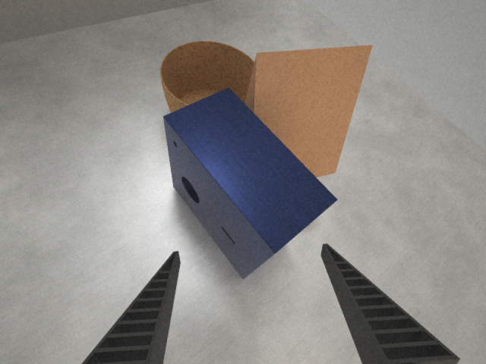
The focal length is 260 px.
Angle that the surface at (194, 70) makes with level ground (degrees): 80
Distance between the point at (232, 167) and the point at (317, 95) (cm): 15
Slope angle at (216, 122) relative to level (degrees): 0
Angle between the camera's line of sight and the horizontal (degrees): 60
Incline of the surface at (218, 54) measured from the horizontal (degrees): 85
